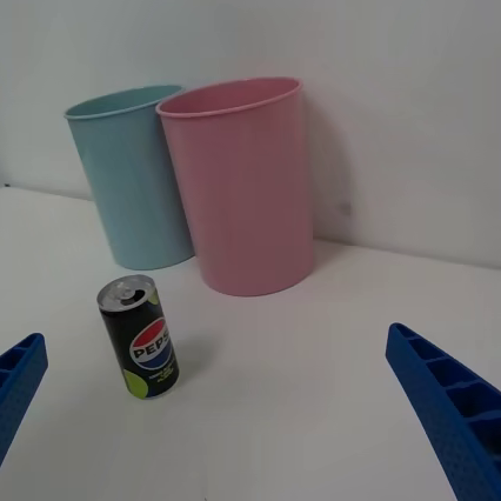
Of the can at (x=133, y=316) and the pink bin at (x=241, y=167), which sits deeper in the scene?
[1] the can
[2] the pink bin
[2]

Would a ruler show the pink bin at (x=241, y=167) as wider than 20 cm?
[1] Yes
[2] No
[2]

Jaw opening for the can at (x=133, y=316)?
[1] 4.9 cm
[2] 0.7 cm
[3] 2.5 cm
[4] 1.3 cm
[1]

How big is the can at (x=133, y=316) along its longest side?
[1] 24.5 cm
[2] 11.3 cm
[2]

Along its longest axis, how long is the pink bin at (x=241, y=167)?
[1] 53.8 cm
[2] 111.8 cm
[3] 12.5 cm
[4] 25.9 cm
[4]

